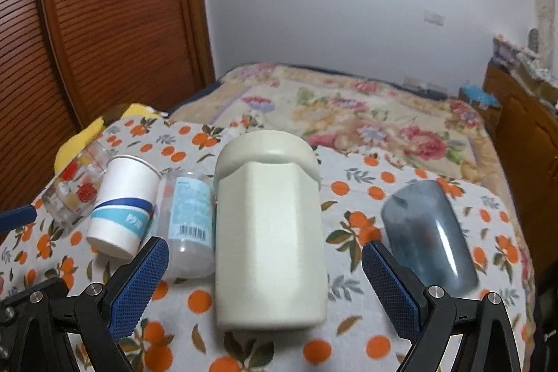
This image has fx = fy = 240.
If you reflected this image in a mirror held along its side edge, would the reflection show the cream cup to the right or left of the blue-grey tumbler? right
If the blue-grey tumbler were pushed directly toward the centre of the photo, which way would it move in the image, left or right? left
